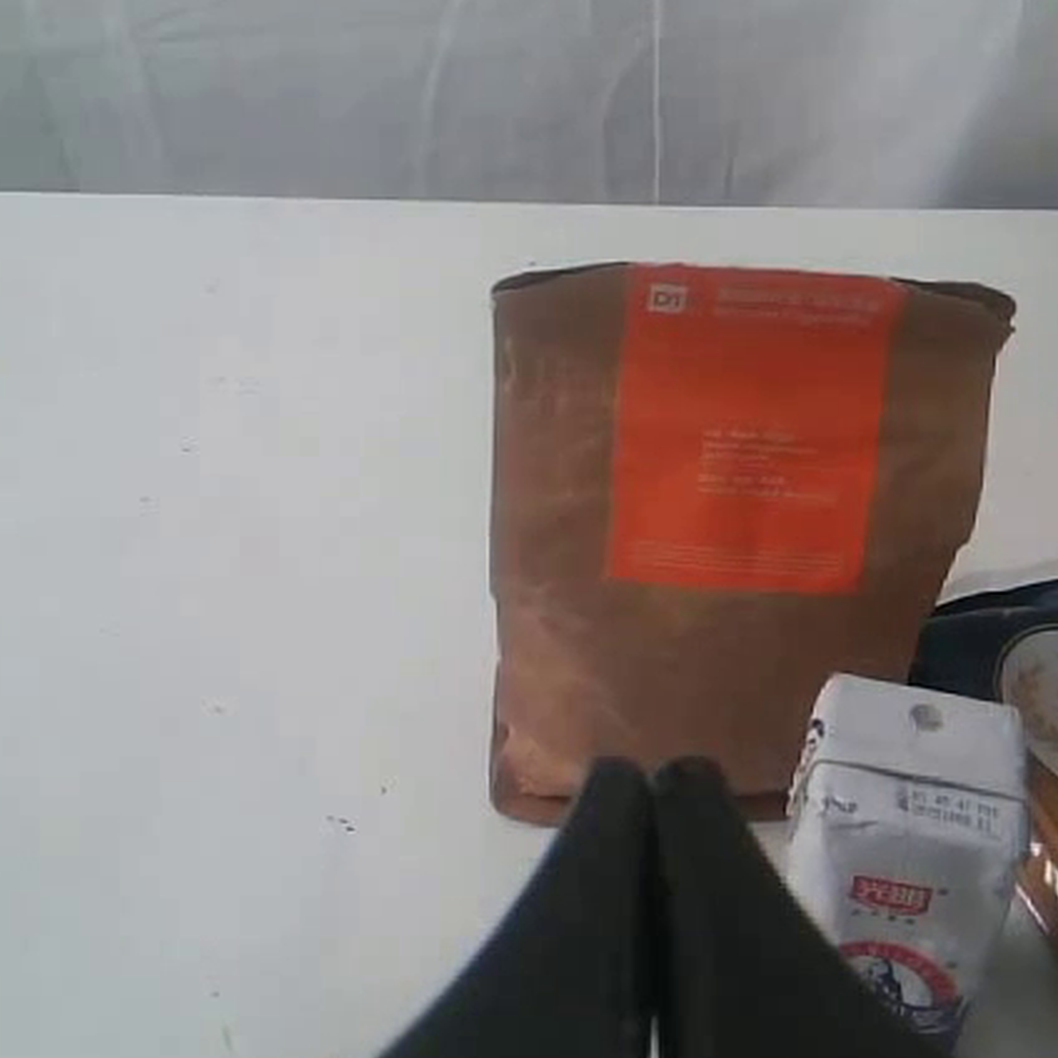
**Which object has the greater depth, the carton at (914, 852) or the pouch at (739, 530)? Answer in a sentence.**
In this photo, of the carton at (914, 852) and the pouch at (739, 530), the more distant one is the pouch.

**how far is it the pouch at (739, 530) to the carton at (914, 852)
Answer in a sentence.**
The direct distance between the pouch at (739, 530) and the carton at (914, 852) works out to 9.2 cm.

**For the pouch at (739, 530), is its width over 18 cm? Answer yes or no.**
no

